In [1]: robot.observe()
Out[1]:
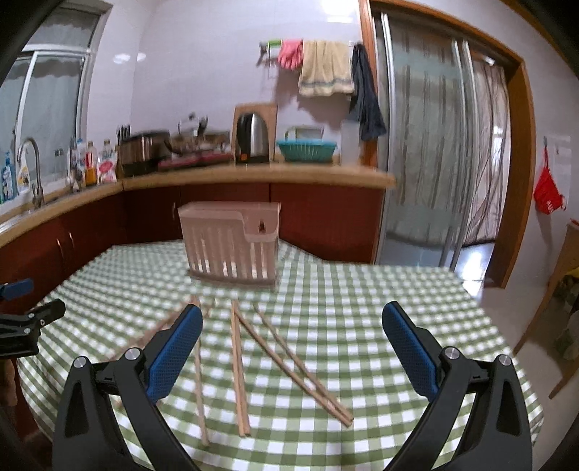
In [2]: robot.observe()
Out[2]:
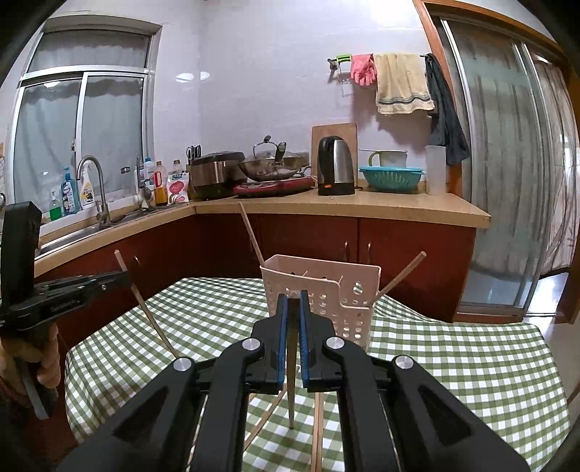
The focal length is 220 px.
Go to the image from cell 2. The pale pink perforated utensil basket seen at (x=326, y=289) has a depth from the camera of 11.9 inches.
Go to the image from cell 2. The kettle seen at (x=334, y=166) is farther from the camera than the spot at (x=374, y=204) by 6.8 inches.
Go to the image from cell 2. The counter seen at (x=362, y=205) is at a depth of 23.8 inches.
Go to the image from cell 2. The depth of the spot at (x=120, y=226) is 25.9 inches.
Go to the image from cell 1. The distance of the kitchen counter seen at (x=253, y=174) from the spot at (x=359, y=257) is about 18.3 inches.
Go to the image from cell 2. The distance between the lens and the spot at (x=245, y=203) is 32.0 inches.
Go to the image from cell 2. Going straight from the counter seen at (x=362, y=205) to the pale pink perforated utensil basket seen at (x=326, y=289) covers 15.0 inches.
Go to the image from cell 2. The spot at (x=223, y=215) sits 34.7 inches from the camera.
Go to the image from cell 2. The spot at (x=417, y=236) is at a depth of 22.3 inches.
